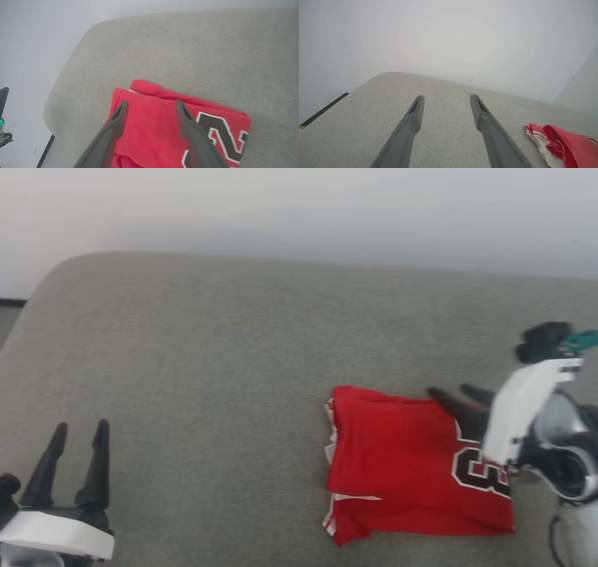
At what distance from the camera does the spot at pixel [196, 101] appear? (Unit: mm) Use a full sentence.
The depth at the spot at pixel [196, 101] is 195mm.

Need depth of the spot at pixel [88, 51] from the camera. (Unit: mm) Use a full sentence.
Looking through the camera, the spot at pixel [88, 51] is about 461mm away.

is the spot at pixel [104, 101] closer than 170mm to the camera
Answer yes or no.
No.

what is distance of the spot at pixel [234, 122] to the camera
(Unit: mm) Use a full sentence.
The camera sees the spot at pixel [234, 122] at a depth of 152mm.

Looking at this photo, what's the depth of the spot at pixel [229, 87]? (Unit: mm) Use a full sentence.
The photo places the spot at pixel [229, 87] at a depth of 191mm.

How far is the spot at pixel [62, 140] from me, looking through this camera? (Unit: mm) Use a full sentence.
The spot at pixel [62, 140] sits 338mm from the camera.

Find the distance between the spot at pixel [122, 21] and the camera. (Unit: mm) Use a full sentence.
The spot at pixel [122, 21] appears at a camera distance of 453mm.

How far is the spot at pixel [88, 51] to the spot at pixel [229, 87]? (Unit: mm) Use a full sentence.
The straight-line distance between the spot at pixel [88, 51] and the spot at pixel [229, 87] is 486mm.

